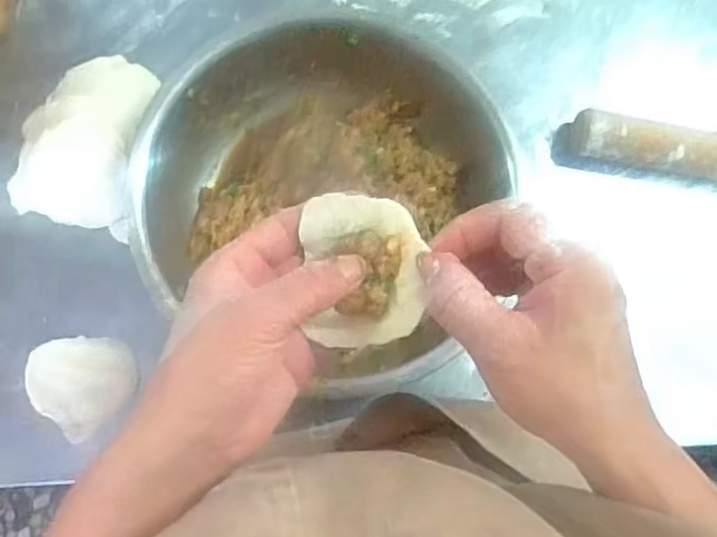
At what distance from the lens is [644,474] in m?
0.25

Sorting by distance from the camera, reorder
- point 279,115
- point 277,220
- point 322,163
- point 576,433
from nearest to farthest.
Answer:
point 576,433 → point 277,220 → point 322,163 → point 279,115

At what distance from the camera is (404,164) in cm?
49.3

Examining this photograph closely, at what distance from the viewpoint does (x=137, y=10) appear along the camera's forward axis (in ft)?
1.82

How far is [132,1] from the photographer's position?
0.56 metres

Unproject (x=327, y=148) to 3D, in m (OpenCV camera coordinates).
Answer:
(-0.023, -0.088, 0.484)

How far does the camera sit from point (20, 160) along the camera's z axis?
521 millimetres

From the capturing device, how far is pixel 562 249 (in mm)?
257

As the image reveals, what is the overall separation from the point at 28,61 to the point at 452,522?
0.50 meters

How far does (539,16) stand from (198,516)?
51.6cm

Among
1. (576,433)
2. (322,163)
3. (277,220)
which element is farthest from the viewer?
(322,163)

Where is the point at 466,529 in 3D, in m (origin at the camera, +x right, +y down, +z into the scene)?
(0.039, 0.094, 0.238)

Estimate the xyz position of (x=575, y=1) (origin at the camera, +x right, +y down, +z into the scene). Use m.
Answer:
(0.193, -0.238, 0.589)

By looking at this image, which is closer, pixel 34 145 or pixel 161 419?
pixel 161 419

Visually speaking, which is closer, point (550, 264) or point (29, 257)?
point (550, 264)

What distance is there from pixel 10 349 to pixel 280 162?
0.25 meters

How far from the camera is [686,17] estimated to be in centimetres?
59.3

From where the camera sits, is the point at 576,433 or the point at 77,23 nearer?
the point at 576,433

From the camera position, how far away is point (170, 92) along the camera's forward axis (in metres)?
0.47

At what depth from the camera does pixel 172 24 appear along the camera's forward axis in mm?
557

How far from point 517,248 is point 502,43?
0.38m

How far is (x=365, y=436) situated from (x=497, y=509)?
0.423 ft

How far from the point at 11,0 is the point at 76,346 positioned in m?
0.28
